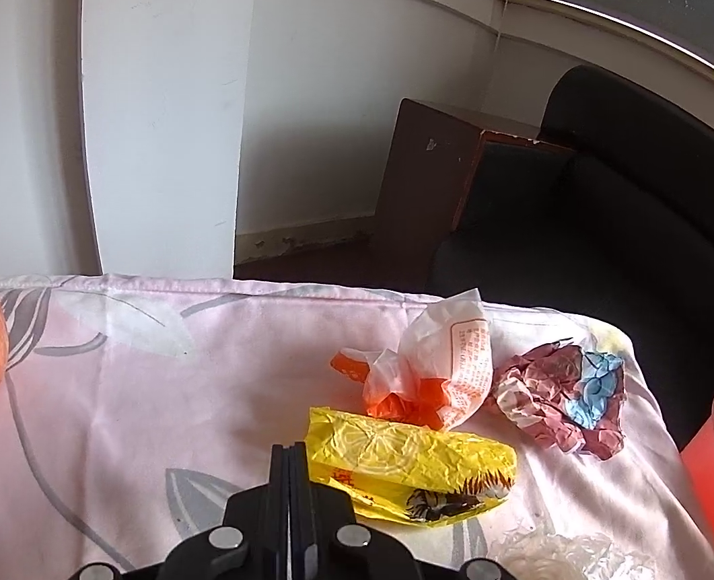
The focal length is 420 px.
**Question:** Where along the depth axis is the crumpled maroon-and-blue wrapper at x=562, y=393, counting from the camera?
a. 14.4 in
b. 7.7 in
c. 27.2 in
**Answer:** b

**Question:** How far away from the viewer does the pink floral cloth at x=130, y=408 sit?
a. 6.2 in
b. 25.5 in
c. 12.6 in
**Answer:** a

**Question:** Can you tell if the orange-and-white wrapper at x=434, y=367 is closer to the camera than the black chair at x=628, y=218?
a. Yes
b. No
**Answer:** a

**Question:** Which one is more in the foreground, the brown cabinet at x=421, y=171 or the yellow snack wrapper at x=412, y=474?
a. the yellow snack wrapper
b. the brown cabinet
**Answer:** a

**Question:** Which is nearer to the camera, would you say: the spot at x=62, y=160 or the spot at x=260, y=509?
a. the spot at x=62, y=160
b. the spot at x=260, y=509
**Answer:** b

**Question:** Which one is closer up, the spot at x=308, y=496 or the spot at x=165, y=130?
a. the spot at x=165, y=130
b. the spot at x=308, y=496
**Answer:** b

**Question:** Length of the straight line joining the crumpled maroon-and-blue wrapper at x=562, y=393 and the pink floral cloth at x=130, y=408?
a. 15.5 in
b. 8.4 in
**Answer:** b

